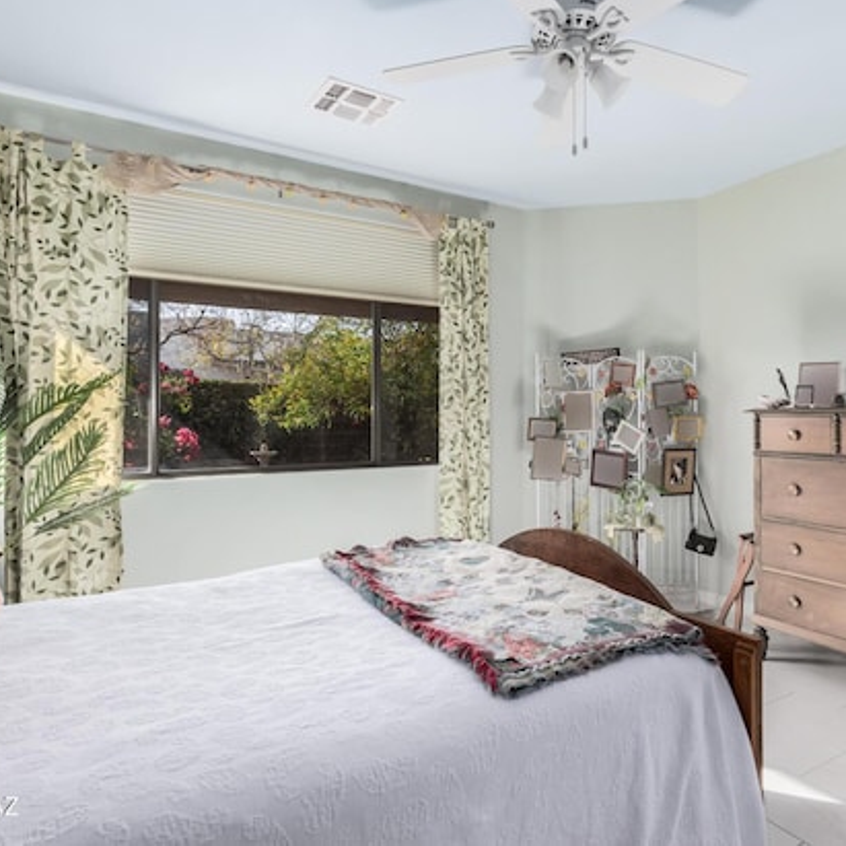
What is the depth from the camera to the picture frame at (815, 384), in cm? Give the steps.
Edges: (817, 361), (817, 407)
Actual size across the line of sight: about 24.0 cm
Size in pixels = 407 - 361 = 46 px
Focal length: about 650 px
Distance from the camera = focal length * actual size / size in pixels = 650 * 24.0 / 46 = 339.1 cm
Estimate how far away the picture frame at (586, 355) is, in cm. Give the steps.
Edges: (559, 356), (621, 352)
Actual size across the line of sight: about 38.8 cm
Size in pixels = sqrt((621 - 559)^2 + (356 - 352)^2) = 62 px
Distance from the camera = focal length * actual size / size in pixels = 650 * 38.8 / 62 = 406.8 cm
